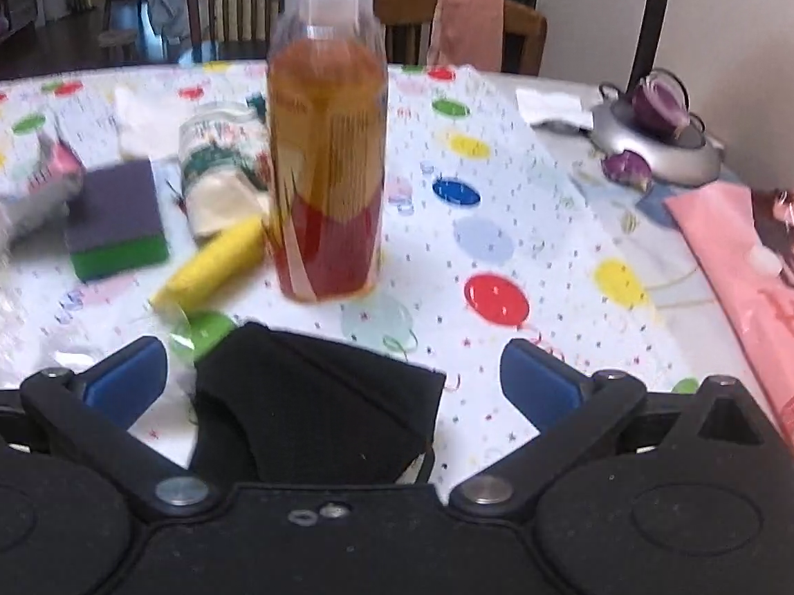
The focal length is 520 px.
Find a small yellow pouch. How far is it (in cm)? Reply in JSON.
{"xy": [212, 262], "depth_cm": 29.9}
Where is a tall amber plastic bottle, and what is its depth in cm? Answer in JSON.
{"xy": [326, 159], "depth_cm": 26.1}
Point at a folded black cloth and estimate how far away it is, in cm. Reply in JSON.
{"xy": [319, 407], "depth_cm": 21.6}
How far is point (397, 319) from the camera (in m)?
0.31
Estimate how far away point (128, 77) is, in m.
0.64
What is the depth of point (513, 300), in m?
0.32
